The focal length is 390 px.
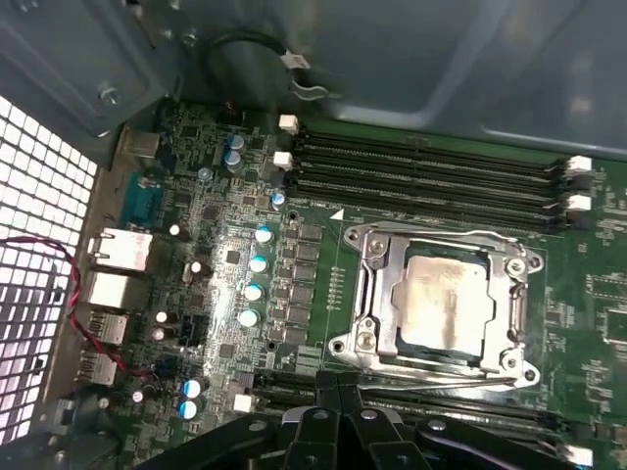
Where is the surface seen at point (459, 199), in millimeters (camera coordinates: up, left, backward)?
(21, -78, -202)

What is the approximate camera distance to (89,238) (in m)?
0.167

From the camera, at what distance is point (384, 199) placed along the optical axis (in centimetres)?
20.2

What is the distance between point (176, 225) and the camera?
189mm

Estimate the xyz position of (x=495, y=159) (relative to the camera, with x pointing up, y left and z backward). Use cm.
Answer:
(4.3, -9.8, -20.6)

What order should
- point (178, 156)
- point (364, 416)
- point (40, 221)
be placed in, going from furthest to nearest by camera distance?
point (178, 156), point (40, 221), point (364, 416)

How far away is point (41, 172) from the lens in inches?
5.35

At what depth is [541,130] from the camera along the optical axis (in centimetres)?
19.6

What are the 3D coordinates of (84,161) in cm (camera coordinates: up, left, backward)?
(3.2, 9.3, -15.9)

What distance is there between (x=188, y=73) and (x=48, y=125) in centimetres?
7.0

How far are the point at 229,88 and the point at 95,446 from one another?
0.179 m

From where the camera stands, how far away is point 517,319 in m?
0.187

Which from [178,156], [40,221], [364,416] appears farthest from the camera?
[178,156]

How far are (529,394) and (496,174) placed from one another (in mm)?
111

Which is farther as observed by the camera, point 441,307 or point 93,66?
point 441,307

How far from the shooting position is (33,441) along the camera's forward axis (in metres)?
0.150

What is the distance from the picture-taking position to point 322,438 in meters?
0.102

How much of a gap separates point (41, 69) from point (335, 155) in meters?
0.129

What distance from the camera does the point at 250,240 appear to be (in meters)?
0.200

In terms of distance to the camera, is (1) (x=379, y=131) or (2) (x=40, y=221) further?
(1) (x=379, y=131)

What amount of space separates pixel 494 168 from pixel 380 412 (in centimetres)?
14.8

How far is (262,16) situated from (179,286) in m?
0.128

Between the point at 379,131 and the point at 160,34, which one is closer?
the point at 160,34
